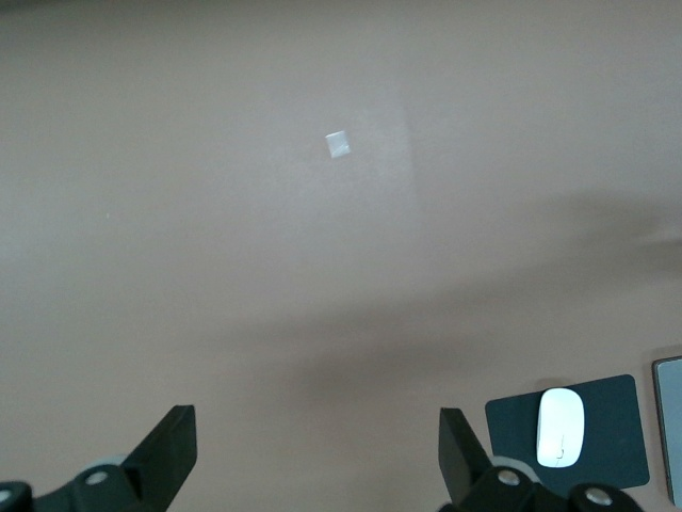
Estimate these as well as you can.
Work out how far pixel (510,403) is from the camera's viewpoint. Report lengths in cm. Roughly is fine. Approximately 56 cm.
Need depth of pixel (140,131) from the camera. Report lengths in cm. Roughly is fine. Approximately 54 cm.
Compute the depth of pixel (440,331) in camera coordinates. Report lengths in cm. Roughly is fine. 56 cm or so.
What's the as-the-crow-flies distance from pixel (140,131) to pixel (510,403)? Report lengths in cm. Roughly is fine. About 62 cm, straight-line.
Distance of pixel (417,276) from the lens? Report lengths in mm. Around 550 mm.
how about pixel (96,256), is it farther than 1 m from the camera no
